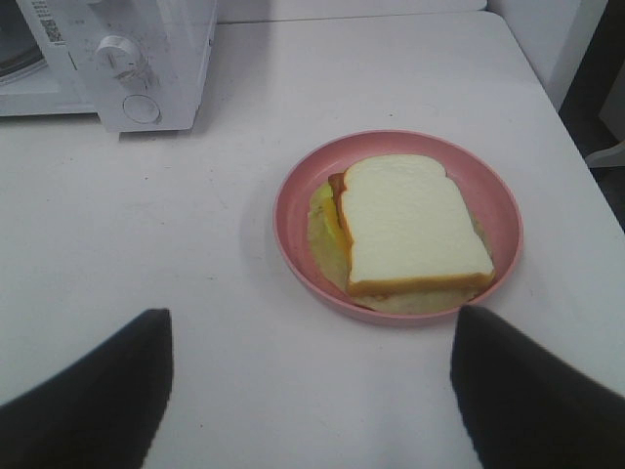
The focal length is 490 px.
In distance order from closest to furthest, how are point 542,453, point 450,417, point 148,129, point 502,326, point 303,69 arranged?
1. point 542,453
2. point 502,326
3. point 450,417
4. point 148,129
5. point 303,69

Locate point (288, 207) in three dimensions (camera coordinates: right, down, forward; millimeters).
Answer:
(-22, -7, 448)

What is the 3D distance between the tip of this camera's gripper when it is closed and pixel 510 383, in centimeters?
4.6

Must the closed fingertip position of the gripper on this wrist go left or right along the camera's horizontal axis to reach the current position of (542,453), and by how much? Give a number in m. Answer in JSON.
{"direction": "right", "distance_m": 0.038}

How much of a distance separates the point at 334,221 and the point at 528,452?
0.333 meters

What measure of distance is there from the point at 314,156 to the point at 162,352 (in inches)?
14.72

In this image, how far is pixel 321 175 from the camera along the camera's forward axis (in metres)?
0.475

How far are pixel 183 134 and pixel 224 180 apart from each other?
0.297 feet

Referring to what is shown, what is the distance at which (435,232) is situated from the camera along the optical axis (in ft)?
1.257

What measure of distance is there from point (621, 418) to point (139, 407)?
0.085m

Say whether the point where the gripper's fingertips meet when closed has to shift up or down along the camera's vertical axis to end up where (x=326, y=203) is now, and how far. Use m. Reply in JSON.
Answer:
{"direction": "up", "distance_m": 0.042}

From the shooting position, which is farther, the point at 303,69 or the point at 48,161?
the point at 303,69

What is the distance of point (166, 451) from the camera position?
1.096 feet

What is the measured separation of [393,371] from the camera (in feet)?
1.190

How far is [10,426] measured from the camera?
0.226 feet

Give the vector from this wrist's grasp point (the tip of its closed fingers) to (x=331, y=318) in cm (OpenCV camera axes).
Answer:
(1.5, 5.1, 27.2)

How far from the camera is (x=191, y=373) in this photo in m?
0.368

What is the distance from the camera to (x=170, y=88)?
483mm

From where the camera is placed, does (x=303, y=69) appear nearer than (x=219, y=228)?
No

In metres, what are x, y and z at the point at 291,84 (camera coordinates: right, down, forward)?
(-0.026, -0.160, 0.597)

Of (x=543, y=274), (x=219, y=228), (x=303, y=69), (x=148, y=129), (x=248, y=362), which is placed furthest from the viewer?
(x=303, y=69)

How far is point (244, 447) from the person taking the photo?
33.3 centimetres

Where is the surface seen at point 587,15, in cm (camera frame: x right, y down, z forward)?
(28.8, -21.0, 51.5)

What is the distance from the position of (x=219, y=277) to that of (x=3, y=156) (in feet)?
0.976

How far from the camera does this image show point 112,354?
9.2cm

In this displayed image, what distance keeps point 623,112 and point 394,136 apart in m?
1.242
